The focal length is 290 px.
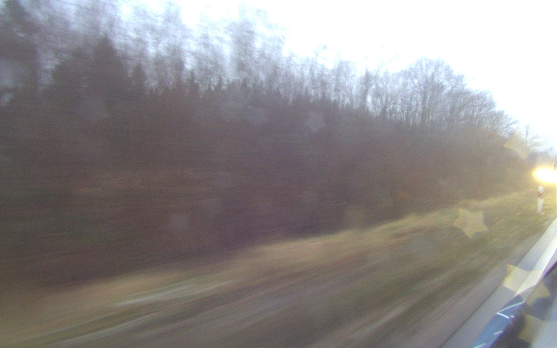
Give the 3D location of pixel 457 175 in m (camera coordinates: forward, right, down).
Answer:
(21.35, 13.57, 0.34)

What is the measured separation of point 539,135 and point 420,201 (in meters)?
52.5

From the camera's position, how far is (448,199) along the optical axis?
52.4ft

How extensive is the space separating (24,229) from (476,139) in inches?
1388

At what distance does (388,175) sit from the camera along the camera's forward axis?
12541 mm

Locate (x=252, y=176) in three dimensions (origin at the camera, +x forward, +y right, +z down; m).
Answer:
(8.73, -0.67, 0.16)

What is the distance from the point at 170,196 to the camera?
5.85m

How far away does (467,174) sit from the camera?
22.0 metres

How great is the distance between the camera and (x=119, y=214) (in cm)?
875

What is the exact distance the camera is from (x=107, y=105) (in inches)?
285

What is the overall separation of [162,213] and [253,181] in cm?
284

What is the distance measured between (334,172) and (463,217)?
4.84m

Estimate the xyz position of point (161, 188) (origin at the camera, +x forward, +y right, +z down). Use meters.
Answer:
(6.08, -2.39, 0.37)

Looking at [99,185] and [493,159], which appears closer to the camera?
[99,185]

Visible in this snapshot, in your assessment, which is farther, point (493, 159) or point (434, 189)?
point (493, 159)

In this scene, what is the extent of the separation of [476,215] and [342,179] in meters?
4.96

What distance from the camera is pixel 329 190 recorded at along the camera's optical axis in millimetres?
9253

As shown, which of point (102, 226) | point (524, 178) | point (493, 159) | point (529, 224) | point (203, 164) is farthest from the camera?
point (524, 178)

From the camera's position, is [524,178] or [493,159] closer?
[493,159]

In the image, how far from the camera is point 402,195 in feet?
40.9

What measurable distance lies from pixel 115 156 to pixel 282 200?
5.02m

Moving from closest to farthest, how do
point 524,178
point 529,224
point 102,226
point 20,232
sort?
point 20,232 < point 102,226 < point 529,224 < point 524,178

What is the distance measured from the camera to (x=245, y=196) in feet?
25.5
